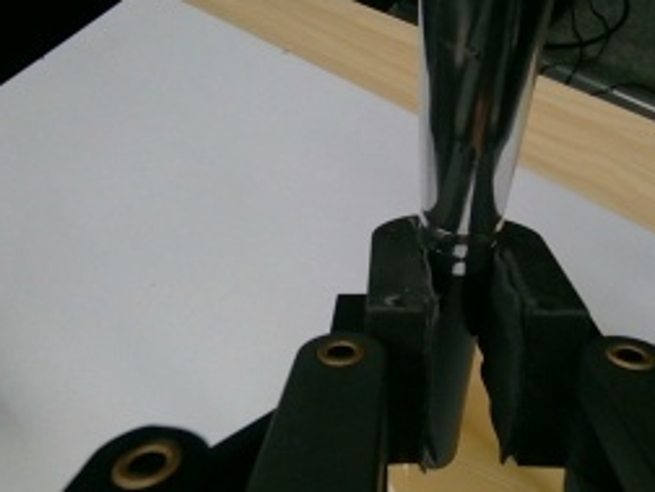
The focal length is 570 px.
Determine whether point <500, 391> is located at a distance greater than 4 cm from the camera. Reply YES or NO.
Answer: YES
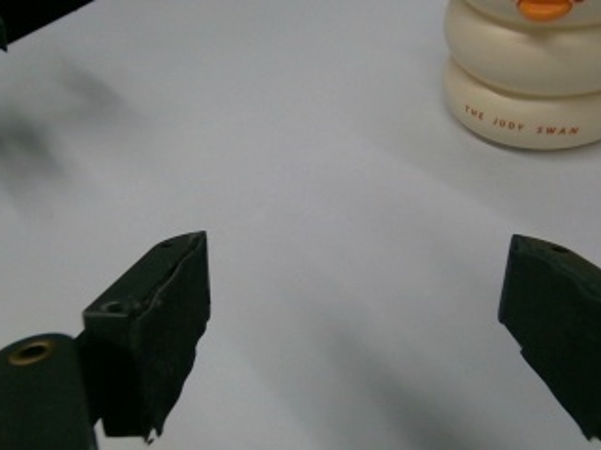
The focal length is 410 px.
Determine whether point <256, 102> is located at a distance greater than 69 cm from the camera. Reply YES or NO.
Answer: NO
